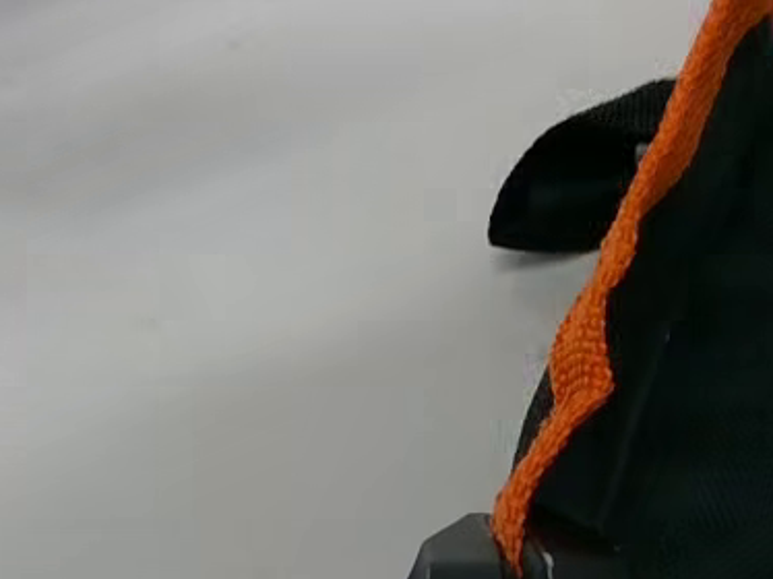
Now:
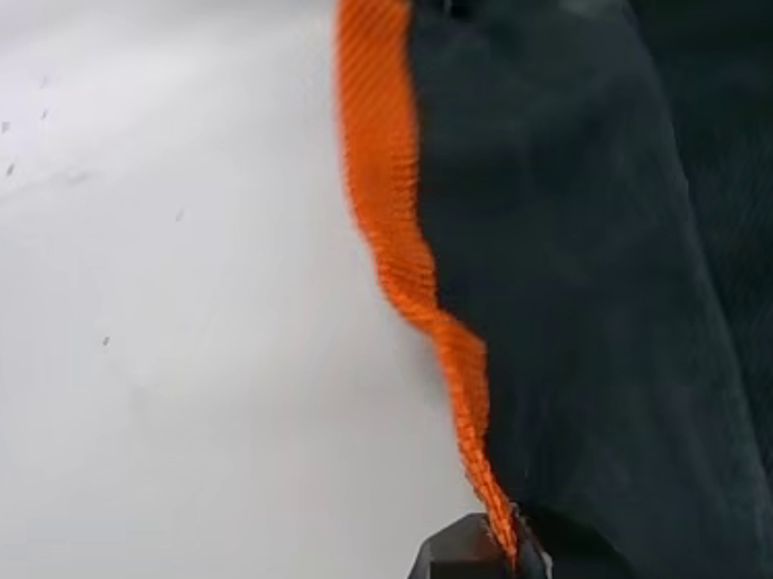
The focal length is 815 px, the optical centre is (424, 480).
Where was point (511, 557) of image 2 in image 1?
on the gripper
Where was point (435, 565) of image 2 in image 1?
on the gripper
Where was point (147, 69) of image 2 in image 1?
out of view
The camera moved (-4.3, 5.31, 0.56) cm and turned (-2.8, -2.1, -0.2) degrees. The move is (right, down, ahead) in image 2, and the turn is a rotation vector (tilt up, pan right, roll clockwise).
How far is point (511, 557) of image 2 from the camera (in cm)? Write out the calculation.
Same point in image 1: it moves with the camera, so can't triangulate
Estimated depth ≈ 8.4 cm
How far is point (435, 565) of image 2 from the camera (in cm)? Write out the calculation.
Same point in image 1: it moves with the camera, so can't triangulate
Estimated depth ≈ 7.5 cm
